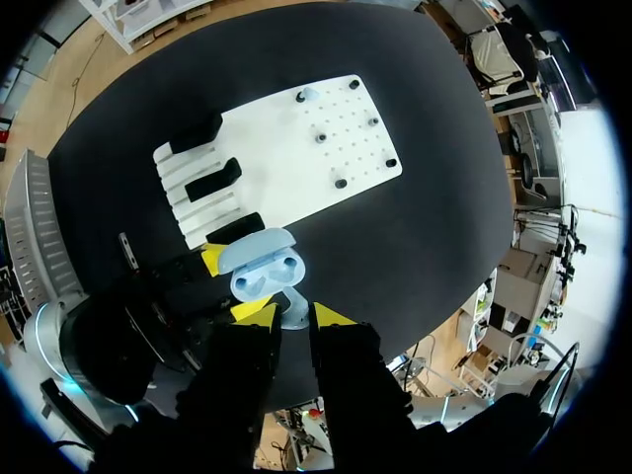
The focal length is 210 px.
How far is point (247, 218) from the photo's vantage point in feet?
0.698

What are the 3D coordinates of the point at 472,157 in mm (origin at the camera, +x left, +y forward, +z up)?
(-335, 293, 144)

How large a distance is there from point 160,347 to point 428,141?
1.363 ft

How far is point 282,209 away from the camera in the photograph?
0.241m

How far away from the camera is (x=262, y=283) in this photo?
0.127 m

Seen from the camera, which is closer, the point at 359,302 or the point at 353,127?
the point at 353,127

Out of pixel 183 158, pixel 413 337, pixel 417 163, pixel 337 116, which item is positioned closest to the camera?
pixel 183 158

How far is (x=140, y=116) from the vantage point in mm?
190

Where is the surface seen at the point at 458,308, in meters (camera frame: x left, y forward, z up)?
(-0.341, 0.341, -0.172)

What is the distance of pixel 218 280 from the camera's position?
0.796ft

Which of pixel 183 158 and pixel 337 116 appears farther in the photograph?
pixel 337 116

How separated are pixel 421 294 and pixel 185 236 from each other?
0.370 m

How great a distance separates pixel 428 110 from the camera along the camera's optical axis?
261 mm

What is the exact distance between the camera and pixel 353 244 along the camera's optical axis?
0.269 m

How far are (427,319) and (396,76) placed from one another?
0.434 metres

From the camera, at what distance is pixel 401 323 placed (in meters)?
0.309

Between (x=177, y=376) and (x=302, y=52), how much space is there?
21.92 inches

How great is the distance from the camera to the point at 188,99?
7.96 inches

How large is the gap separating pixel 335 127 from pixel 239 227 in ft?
0.544

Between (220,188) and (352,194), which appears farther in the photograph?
(352,194)

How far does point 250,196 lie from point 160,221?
4.87 inches

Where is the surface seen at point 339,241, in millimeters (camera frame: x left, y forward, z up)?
(-46, 265, -14)

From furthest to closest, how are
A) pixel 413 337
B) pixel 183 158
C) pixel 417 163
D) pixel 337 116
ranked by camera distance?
pixel 413 337 → pixel 417 163 → pixel 337 116 → pixel 183 158
